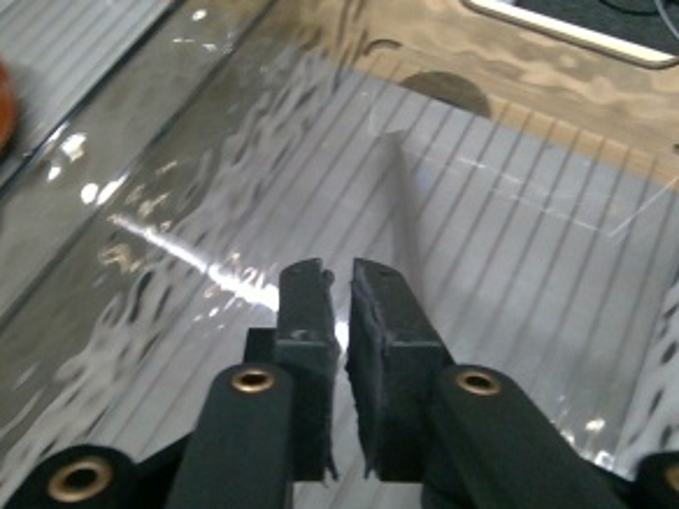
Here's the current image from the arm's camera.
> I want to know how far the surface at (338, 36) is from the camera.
23.7 cm.
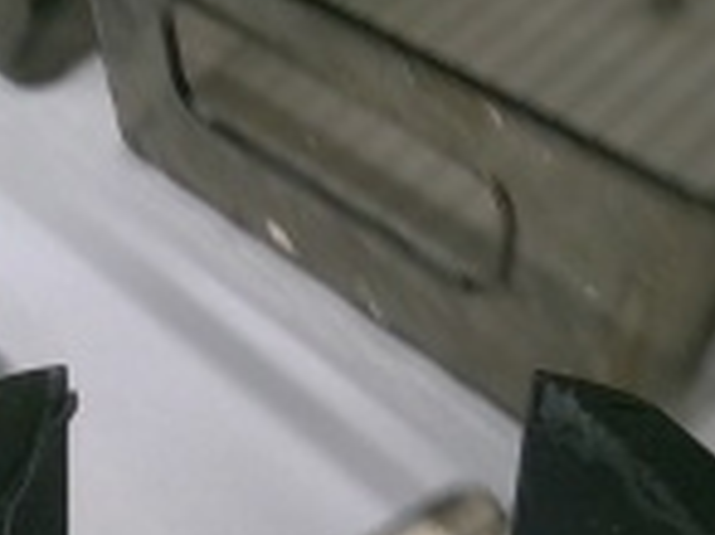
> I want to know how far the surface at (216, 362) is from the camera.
22.5 cm.
